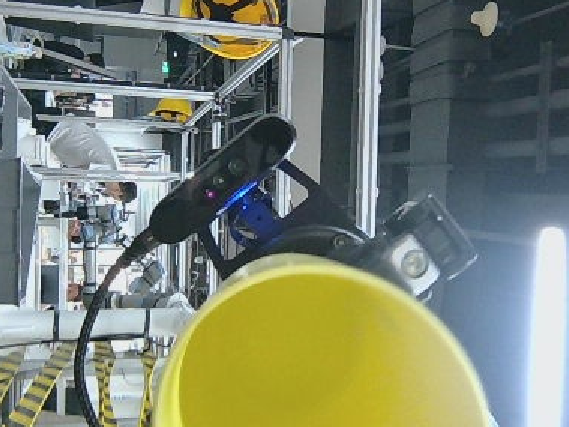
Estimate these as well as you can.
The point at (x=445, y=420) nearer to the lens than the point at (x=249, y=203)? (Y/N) Y
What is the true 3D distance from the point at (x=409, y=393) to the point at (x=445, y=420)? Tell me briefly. Roughly 0.7 in.
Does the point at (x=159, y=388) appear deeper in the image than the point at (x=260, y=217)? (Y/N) N
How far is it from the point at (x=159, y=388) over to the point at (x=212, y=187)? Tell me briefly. Around 6.4 in.
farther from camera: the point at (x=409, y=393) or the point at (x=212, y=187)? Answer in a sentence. The point at (x=212, y=187) is the more distant one.
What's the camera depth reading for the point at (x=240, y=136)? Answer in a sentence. The camera is 13.7 in from the point at (x=240, y=136).
